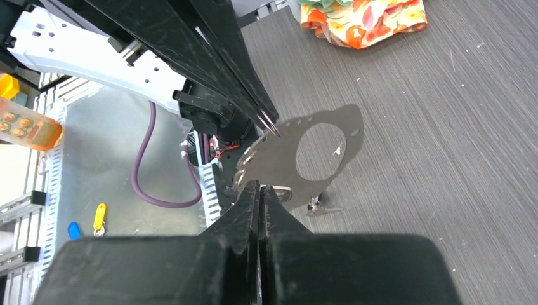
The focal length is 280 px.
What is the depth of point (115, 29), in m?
0.134
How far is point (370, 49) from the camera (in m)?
0.437
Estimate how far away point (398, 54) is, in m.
0.418
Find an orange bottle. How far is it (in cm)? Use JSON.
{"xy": [30, 130], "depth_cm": 56.9}
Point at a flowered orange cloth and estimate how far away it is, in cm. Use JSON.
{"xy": [355, 25], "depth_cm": 40.3}
